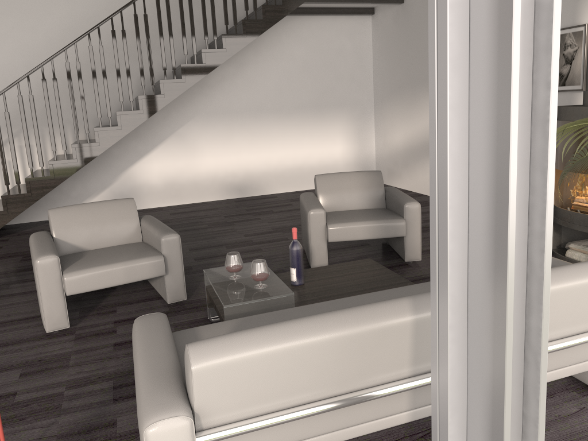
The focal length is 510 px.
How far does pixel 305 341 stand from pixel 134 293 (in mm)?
2770

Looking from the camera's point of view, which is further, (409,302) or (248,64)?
(248,64)

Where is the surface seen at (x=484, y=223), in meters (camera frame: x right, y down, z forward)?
(0.42, 0.05, 1.13)

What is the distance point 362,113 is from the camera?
8.33m

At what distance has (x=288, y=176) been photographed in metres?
8.08

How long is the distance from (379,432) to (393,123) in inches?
244

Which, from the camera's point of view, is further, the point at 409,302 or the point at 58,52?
the point at 58,52

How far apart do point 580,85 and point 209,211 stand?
4604 mm

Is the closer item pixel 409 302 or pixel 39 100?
pixel 409 302

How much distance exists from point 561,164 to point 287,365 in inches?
134

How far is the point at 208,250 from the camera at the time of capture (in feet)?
16.6

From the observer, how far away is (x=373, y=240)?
5.06 meters

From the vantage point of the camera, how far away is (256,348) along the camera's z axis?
4.93ft

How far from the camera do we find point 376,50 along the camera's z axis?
8.07 m

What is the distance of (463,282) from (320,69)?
7.13 m

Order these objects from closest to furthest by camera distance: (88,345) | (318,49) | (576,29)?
1. (88,345)
2. (576,29)
3. (318,49)

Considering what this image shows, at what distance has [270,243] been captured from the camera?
5179 millimetres

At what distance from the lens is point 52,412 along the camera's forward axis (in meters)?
2.45

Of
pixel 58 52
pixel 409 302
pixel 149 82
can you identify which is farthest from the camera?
pixel 149 82

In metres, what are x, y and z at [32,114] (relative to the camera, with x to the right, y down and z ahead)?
(-3.03, -1.00, 5.89)

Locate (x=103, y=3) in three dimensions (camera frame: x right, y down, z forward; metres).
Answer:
(-2.56, -2.64, 6.83)

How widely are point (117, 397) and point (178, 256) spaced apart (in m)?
1.23

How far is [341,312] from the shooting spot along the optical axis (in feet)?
5.40
